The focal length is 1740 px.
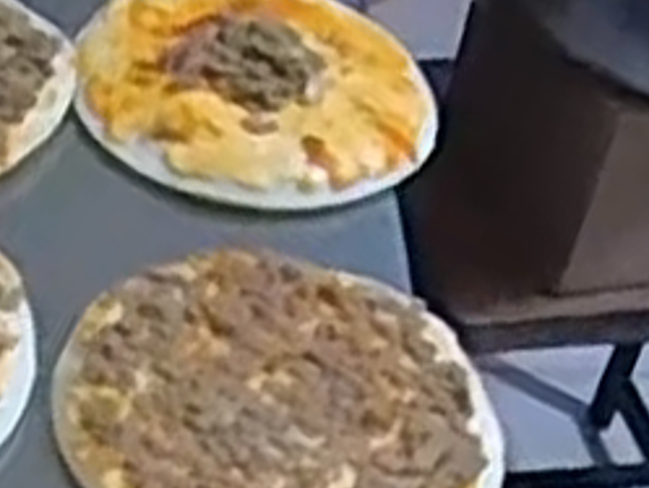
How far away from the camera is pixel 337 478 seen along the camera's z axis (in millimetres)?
765

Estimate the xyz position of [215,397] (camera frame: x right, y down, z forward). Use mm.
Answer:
(-50, 70, 786)

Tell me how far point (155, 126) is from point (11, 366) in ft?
0.681

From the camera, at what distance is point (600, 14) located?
1.194 metres

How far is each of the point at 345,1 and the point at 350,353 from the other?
0.318m

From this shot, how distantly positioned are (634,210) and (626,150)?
72 mm

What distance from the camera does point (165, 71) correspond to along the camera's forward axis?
98.5 centimetres

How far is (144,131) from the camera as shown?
94.8 centimetres

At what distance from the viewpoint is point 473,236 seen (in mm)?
1582

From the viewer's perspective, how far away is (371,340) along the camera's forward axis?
836mm

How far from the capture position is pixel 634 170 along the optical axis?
4.254 ft

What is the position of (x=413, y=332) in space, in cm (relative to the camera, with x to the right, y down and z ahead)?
(4.3, 4.3, 84.7)

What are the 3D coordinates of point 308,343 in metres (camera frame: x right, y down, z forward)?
(-0.008, 0.047, 0.827)

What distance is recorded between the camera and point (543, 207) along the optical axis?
1554 millimetres

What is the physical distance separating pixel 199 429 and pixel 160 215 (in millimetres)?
197

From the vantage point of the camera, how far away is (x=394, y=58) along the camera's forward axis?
3.390 feet
